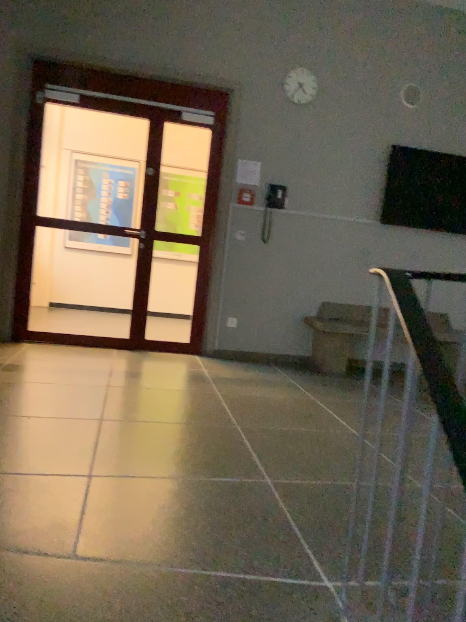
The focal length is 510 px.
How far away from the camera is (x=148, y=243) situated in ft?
15.3

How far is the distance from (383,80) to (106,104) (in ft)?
8.35

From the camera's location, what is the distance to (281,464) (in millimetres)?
2305

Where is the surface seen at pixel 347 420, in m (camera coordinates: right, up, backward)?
(0.70, -0.71, -3.14)

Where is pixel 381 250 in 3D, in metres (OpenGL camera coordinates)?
(1.43, 0.52, -4.95)

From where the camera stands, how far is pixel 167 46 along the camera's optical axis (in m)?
4.44

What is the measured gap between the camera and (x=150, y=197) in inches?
181

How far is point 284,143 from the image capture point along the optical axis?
4.74 metres

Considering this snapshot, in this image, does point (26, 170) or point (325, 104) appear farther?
point (325, 104)

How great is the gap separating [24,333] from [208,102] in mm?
2591

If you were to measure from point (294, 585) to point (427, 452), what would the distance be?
54 cm

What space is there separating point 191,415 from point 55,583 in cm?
158

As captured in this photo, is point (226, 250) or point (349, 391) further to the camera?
point (226, 250)

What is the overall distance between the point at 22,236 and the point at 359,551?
148 inches

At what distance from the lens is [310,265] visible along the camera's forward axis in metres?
4.89

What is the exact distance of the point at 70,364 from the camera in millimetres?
3805

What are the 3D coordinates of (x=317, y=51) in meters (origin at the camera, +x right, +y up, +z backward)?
(0.78, 2.30, -4.68)

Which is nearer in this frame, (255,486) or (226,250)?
(255,486)

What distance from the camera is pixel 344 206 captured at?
4895 mm

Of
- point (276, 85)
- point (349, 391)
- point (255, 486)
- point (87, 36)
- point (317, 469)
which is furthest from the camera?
point (276, 85)

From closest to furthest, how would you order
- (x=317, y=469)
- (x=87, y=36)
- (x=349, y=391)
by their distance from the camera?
(x=317, y=469), (x=349, y=391), (x=87, y=36)

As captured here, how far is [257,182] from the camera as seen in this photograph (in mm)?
4734

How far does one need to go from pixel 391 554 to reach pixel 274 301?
3481 millimetres
